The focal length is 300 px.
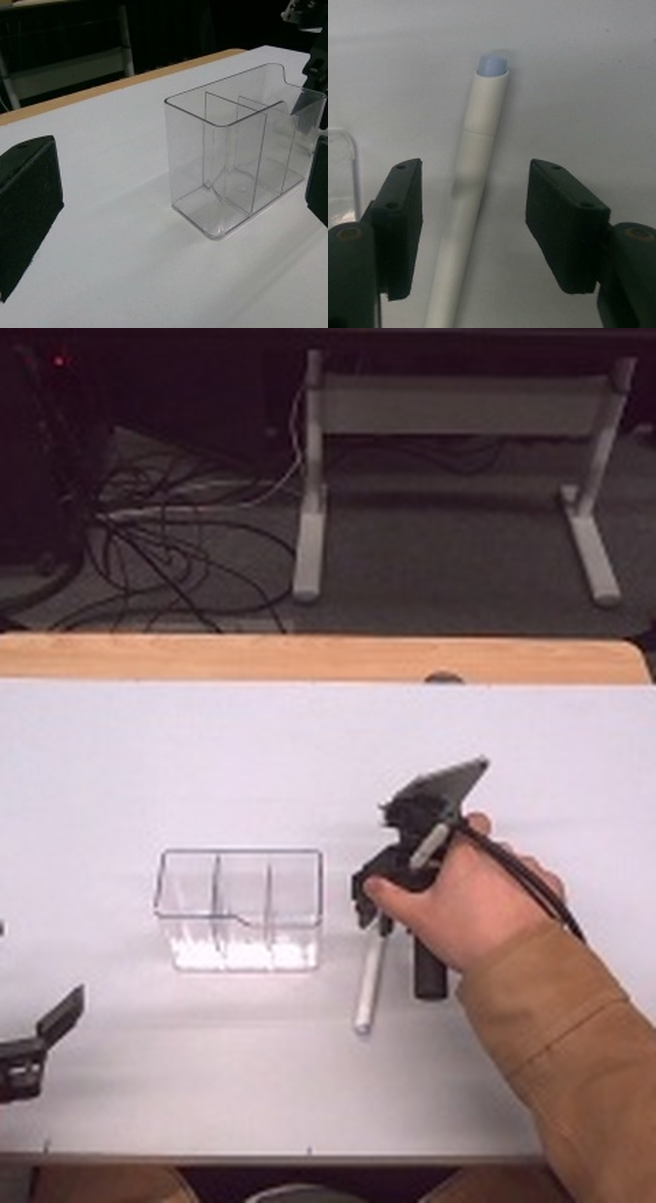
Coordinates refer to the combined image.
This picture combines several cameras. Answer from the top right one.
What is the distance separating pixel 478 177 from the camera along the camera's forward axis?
0.390 ft

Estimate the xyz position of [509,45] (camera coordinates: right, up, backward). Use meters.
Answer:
(0.006, 0.046, -0.119)

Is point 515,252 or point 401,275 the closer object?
point 401,275

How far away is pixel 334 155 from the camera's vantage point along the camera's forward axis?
132 millimetres

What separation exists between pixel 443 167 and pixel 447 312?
6.4 centimetres

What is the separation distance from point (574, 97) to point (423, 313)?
0.119 meters

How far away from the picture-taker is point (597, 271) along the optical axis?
0.073 m

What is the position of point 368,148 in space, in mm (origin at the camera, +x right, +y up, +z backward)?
(-57, 7, -130)

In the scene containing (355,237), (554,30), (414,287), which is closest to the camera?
(355,237)

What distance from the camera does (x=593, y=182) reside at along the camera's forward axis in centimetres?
12.5

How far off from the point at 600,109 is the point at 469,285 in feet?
0.303

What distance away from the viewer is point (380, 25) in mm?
121

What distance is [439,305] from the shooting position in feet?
0.422

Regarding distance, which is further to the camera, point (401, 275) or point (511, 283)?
point (511, 283)

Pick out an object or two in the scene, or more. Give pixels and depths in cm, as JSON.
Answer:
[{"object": "pen", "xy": [470, 185], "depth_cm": 11.8}]

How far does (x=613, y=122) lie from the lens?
0.396 feet

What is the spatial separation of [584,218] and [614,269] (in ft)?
0.039

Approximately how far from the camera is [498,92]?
11.4 centimetres
